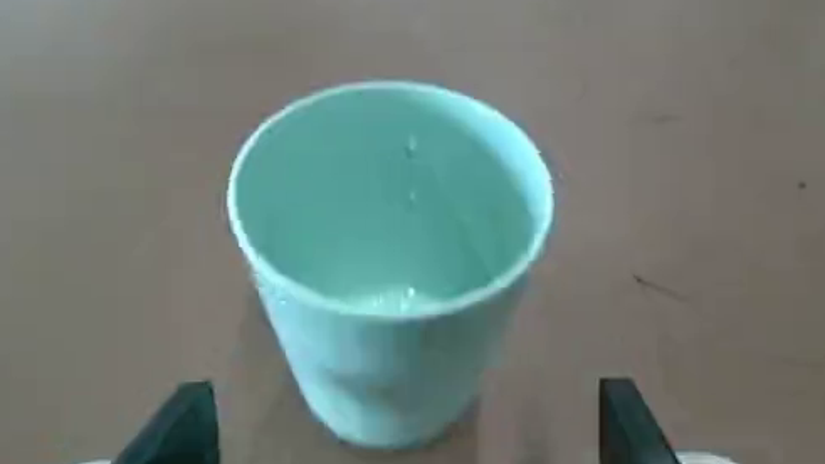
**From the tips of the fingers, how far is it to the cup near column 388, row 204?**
About 6.0 cm.

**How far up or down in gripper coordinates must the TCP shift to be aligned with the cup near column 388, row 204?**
Up by 3.4 cm.

